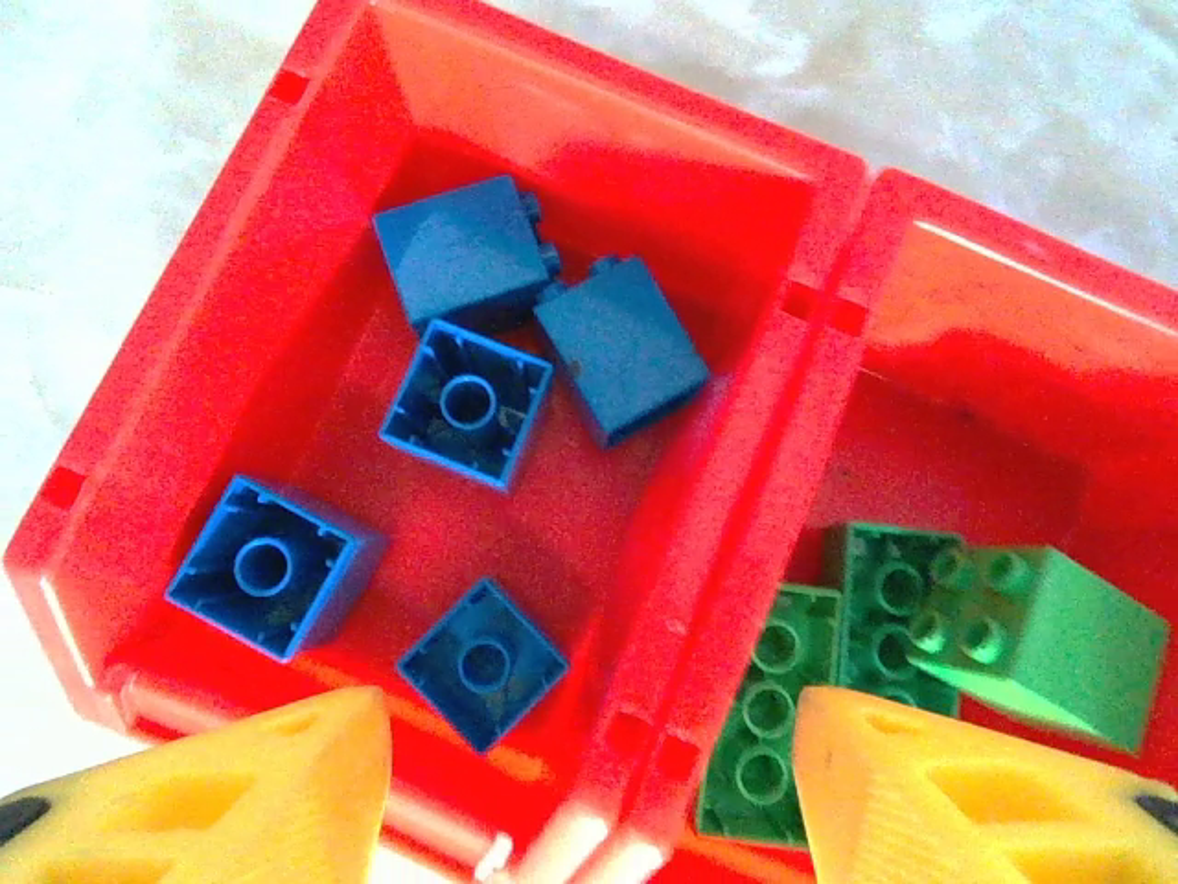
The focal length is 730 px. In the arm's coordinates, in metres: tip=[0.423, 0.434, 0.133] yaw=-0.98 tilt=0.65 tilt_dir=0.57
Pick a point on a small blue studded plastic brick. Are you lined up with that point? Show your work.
Small blue studded plastic brick: at (485, 663)
Spot straight below the gripper: (588, 681)
Gap right in the picture ~ -0.026 m
Gap up in the picture ~ -0.001 m
Picture right, in the arm's axes = (cos(yaw), sin(yaw)) = (cos(-0.98), sin(-0.98)) = (0.557, -0.830)
Picture up, in the arm's axes = (-sin(yaw), cos(yaw)) = (0.830, 0.557)
Move = gap right * picture right + gap up * picture up = -0.026 * (0.557, -0.830) + (-0.001) * (0.830, 0.557) = (-0.015, 0.021) m
Goal = tip + move = (0.423, 0.434) + (-0.015, 0.021) = (0.408, 0.455) m
Length of the move = sqrt((-0.015)**2 + 0.021**2) = 0.026 m
Lined up (within 0.02 m)? 0.026 >= 0.02, so no
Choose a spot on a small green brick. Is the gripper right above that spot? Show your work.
Small green brick: at (880, 562)
Spot straight below the gripper: (588, 681)
Gap right in the picture ~ 0.079 m
Gap up in the picture ~ 0.024 m
Picture right, in the arm's axes = (cos(yaw), sin(yaw)) = (cos(-0.98), sin(-0.98)) = (0.557, -0.830)
Picture up, in the arm's axes = (-sin(yaw), cos(yaw)) = (0.830, 0.557)
Move = gap right * picture right + gap up * picture up = 0.079 * (0.557, -0.830) + 0.024 * (0.830, 0.557) = (0.064, -0.052) m
Goal = tip + move = (0.423, 0.434) + (0.064, -0.052) = (0.487, 0.382) m
Length of the move = sqrt(0.064**2 + (-0.052)**2) = 0.082 m
Lined up (within 0.02 m)? 0.082 >= 0.02, so no
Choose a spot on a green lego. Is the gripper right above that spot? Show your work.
Green lego: at (1020, 627)
Spot straight below the gripper: (588, 681)
Gap right in the picture ~ 0.093 m
Gap up in the picture ~ 0.009 m
Picture right, in the arm's axes = (cos(yaw), sin(yaw)) = (cos(-0.98), sin(-0.98)) = (0.557, -0.830)
Picture up, in the arm's axes = (-sin(yaw), cos(yaw)) = (0.830, 0.557)
Move = gap right * picture right + gap up * picture up = 0.093 * (0.557, -0.830) + 0.009 * (0.830, 0.557) = (0.059, -0.072) m
Goal = tip + move = (0.423, 0.434) + (0.059, -0.072) = (0.482, 0.362) m
Length of the move = sqrt(0.059**2 + (-0.072)**2) = 0.093 m
Lined up (within 0.02 m)? 0.093 >= 0.02, so no
